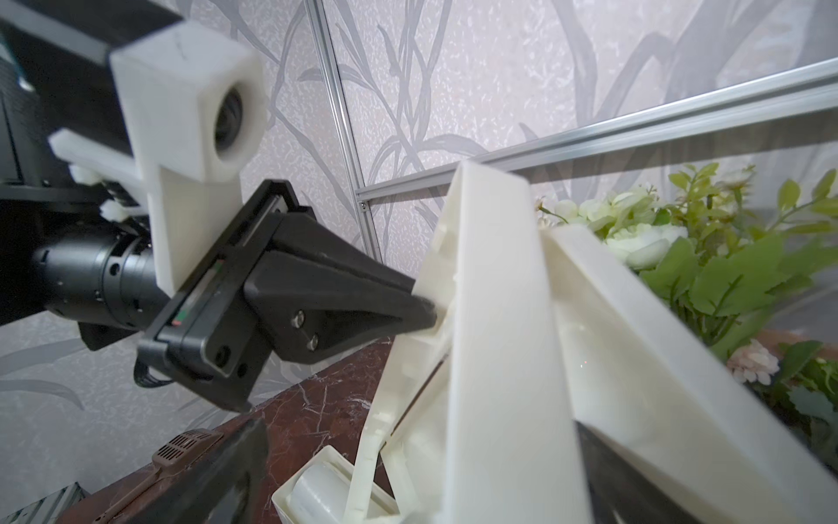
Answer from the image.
Prompt: Should the hand be moved left or right to match up with the roll at (317,494)? Reply in plain English.
Response: Should be left.

Prompt: From the fingertips, how far forward (along the gripper axis) is the roll at (317,494)? Reply in plain English.
Response: Something like 0.143 m.

